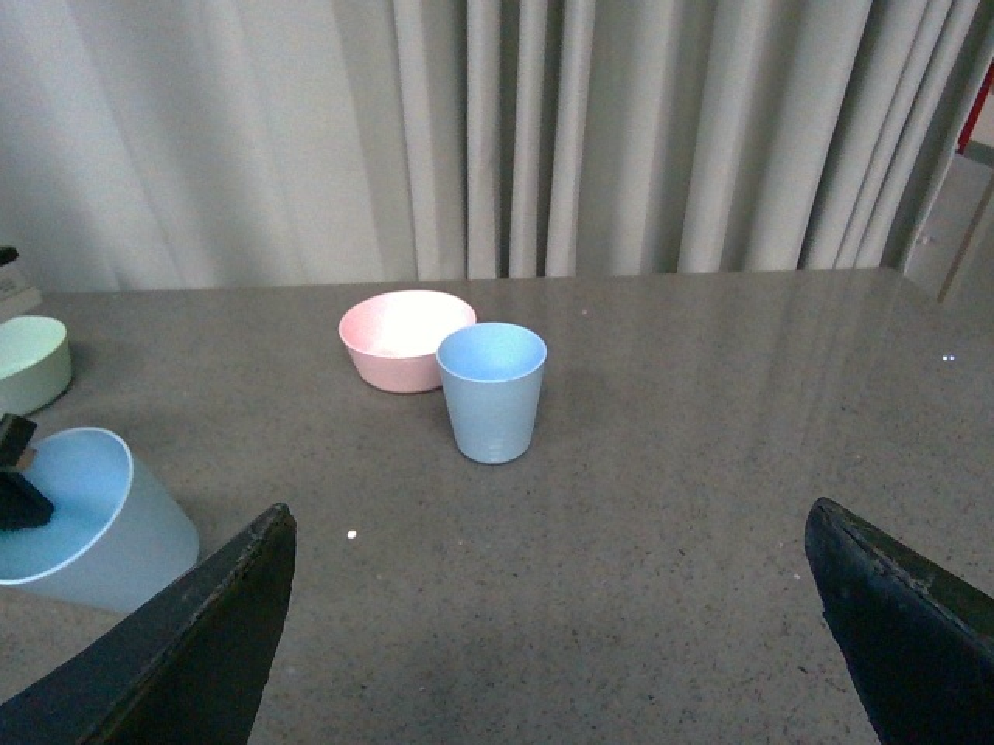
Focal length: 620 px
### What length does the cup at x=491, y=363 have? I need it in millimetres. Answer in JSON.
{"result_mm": 103}

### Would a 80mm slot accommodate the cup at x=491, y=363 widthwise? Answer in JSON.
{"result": true}

